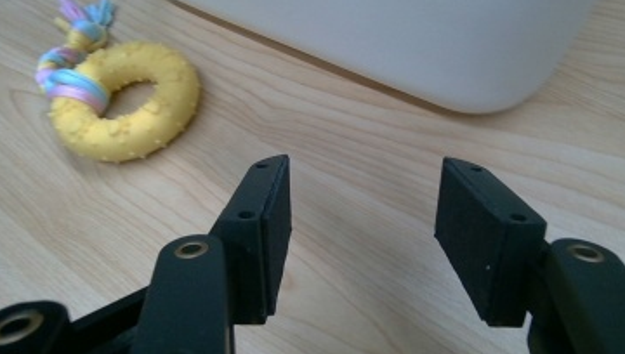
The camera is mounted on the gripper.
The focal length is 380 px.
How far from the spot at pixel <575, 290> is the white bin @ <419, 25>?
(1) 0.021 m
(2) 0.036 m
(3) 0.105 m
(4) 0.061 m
3

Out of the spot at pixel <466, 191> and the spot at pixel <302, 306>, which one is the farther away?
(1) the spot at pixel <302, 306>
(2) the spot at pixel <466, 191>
1

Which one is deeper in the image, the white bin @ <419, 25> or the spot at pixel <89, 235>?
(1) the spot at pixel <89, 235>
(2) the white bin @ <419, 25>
1

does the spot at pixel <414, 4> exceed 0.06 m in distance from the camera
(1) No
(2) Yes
2

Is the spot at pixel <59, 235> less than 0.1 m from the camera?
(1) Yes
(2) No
2

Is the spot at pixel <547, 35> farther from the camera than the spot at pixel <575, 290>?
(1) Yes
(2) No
1

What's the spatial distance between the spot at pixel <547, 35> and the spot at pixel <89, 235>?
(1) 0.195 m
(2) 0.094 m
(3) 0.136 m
1

